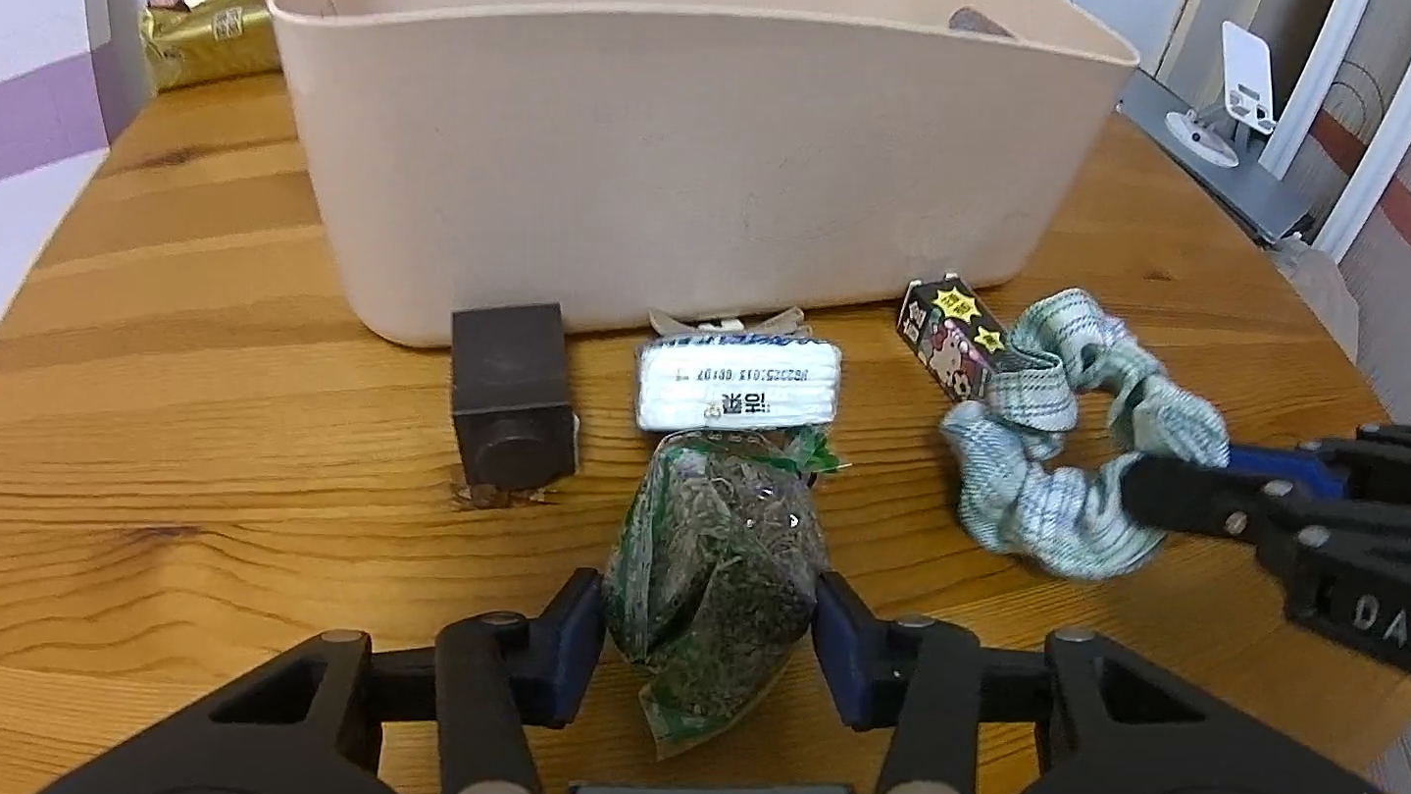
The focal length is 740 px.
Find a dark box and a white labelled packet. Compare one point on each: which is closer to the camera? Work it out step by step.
Dark box: at (513, 397), depth ~ 18.1 cm
White labelled packet: at (740, 384), depth ~ 15.8 cm
Compare the depths: 15.8 < 18.1
Answer: white labelled packet
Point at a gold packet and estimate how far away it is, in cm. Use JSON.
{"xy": [208, 28], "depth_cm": 32.3}
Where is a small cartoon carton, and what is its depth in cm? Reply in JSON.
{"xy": [954, 347], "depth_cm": 23.8}
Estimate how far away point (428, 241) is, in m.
0.185
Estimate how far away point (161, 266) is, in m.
0.241
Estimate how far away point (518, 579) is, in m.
0.183
